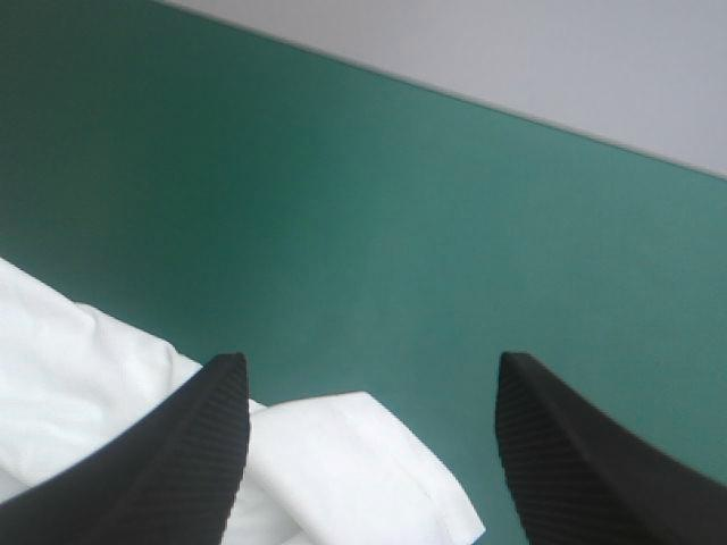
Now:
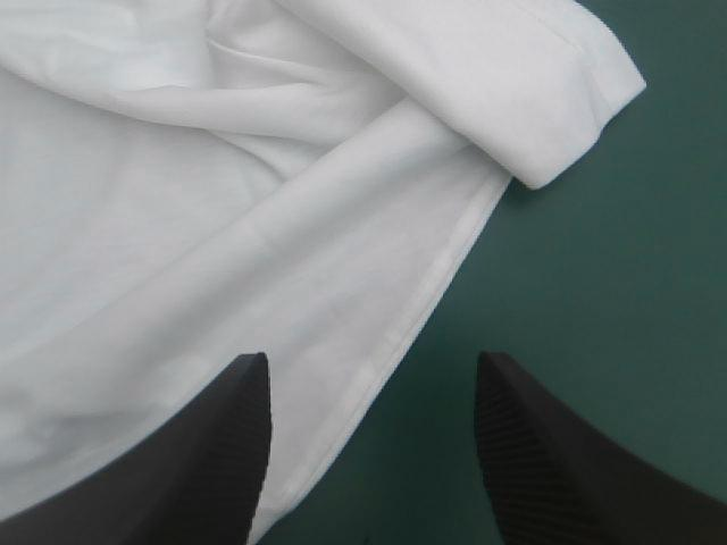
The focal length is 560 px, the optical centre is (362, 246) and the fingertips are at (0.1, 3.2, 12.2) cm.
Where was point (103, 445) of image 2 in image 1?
out of view
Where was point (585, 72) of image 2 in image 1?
[439, 521]
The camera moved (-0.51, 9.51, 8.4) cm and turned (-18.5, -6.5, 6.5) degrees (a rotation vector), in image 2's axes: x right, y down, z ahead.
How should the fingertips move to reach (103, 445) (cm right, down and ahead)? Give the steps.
Match in image 1: out of view, so can't triangulate
Depth by eye ≈ 22.4 cm
Right of the camera ≈ -10.2 cm
Down from the camera ≈ 7.9 cm
Offset = (right, down, depth) − fingertips = (-10.2, 7.9, 22.4) − (0.1, 3.2, 12.2) = (-10.3, 4.7, 10.2) cm
Would closing now pinch that exact spot? no
